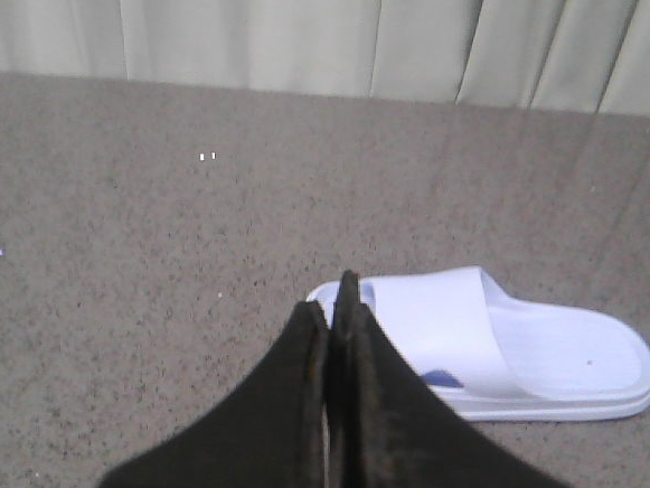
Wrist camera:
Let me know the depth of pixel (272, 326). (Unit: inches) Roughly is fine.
around 16 inches
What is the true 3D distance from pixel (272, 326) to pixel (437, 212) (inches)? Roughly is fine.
around 8 inches
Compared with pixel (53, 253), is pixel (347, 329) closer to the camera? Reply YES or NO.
YES
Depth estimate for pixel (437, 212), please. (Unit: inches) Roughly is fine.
around 21 inches
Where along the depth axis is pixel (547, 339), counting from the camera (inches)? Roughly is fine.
around 15 inches
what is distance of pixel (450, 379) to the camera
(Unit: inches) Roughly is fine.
around 13 inches
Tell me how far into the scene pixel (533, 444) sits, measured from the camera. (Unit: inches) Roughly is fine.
around 14 inches
